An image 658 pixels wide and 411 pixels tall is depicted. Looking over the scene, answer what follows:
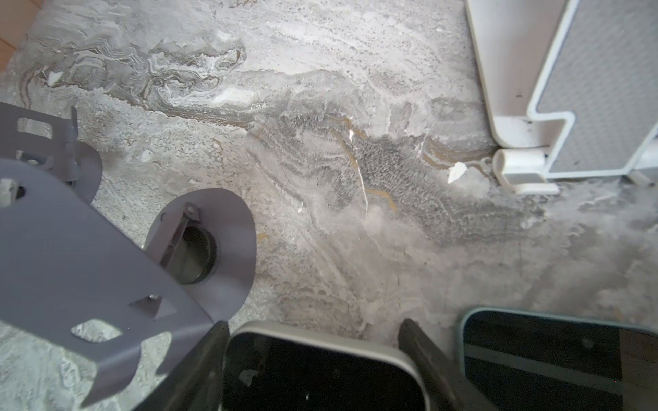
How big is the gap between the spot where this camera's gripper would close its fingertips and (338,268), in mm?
38

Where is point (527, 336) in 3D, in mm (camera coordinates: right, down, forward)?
(87, 52, 93)

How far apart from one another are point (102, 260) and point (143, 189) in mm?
120

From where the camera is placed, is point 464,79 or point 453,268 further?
point 464,79

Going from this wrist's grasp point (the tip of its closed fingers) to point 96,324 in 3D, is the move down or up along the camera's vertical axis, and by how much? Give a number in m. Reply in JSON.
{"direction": "down", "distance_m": 0.025}

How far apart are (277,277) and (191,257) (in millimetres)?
54

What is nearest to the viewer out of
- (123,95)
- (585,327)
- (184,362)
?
(184,362)

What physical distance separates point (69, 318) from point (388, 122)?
169mm

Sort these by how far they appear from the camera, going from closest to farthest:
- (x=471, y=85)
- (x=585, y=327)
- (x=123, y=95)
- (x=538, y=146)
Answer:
(x=585, y=327) < (x=538, y=146) < (x=471, y=85) < (x=123, y=95)

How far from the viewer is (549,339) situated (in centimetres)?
9.2

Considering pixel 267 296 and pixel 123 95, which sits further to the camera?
pixel 123 95

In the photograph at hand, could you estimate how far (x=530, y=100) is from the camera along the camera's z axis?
92mm

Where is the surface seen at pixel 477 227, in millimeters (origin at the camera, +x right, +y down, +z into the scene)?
(82, 13, 115)

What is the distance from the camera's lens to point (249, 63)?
0.183 metres

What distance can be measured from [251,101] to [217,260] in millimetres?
108

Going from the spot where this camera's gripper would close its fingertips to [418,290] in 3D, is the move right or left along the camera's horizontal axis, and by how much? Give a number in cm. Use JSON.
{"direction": "right", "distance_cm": 5.3}

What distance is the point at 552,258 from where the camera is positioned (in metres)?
0.105

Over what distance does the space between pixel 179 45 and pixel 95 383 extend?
23.6cm

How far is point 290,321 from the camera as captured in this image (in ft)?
0.403

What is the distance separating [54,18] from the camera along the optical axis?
0.283 metres

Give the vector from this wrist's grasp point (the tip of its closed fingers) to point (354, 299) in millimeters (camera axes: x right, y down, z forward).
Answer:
(23, -3, 24)

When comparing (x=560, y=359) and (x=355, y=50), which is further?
(x=355, y=50)

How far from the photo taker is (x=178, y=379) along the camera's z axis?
62mm

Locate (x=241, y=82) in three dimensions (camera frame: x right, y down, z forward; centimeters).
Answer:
(-5.5, -8.6, 17.9)

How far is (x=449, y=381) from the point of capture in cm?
6.7

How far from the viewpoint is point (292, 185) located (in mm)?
145

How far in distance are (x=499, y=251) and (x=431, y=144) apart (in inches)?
2.39
